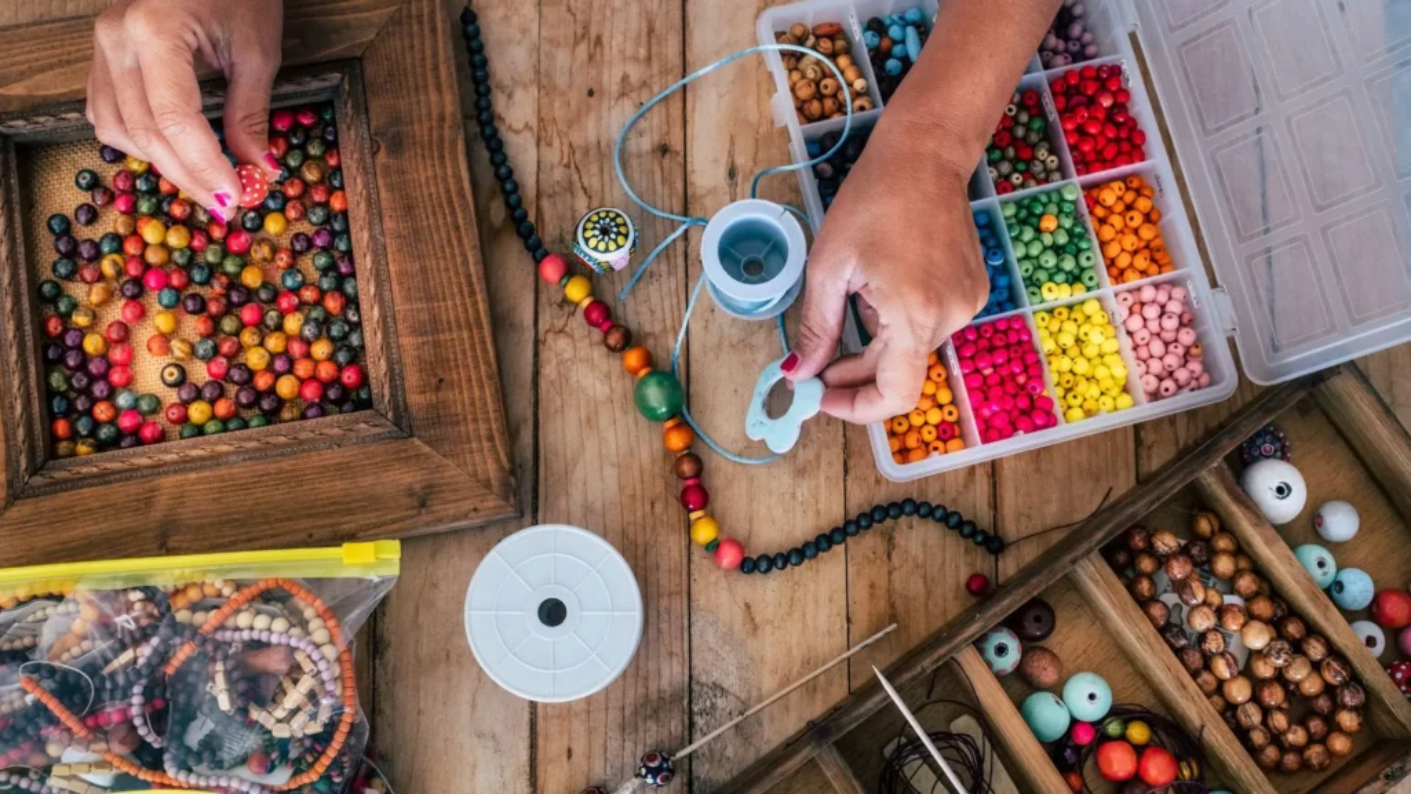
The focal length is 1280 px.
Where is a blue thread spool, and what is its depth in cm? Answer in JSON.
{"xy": [754, 259], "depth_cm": 66.9}
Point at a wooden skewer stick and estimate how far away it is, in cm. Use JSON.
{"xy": [780, 694], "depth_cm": 65.4}
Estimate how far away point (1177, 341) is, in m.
0.690
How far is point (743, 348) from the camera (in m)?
0.696
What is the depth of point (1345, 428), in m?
0.688
